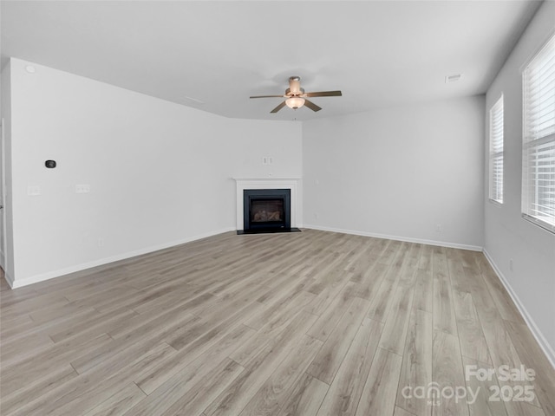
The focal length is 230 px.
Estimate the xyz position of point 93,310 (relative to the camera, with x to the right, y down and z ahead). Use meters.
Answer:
(-1.83, 1.02, 2.32)

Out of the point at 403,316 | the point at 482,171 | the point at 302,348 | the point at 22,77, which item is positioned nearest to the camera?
the point at 302,348

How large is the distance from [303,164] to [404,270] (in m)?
3.65

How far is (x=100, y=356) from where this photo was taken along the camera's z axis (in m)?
1.70

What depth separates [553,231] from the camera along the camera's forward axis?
1.66 metres

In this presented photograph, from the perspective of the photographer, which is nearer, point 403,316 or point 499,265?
point 403,316

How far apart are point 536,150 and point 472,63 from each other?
1.56 m

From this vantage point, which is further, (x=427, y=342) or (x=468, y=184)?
(x=468, y=184)

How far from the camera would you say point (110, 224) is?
12.2ft

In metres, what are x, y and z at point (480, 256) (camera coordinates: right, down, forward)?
(3.30, 0.80, 3.79)

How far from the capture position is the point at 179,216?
4.71m

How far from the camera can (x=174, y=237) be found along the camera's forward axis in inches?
183

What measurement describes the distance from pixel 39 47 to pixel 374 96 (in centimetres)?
462

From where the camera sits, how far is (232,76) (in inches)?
130

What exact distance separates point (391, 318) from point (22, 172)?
449 centimetres

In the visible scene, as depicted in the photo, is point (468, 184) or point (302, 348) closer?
point (302, 348)

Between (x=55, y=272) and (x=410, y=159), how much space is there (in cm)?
616

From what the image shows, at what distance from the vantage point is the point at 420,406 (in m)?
1.30

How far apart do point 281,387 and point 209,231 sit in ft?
14.1

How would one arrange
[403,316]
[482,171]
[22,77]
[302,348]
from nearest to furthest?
[302,348], [403,316], [22,77], [482,171]

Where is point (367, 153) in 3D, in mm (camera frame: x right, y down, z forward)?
(1993, -1204, 5184)

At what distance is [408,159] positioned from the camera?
471cm

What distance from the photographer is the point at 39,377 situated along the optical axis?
5.00ft
